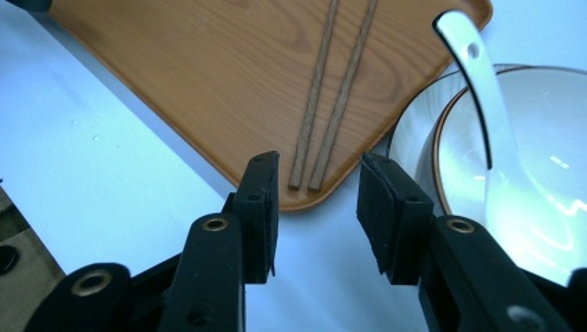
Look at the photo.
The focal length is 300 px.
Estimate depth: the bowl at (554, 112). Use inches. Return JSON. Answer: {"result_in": 5.7}
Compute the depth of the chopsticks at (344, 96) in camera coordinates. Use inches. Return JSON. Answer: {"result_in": 8.4}
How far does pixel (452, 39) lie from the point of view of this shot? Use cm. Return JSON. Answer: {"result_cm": 12.3}
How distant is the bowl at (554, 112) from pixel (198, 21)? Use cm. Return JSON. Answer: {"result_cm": 24.9}
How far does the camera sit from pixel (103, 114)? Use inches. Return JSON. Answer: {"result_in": 8.2}
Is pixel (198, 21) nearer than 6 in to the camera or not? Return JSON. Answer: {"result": false}
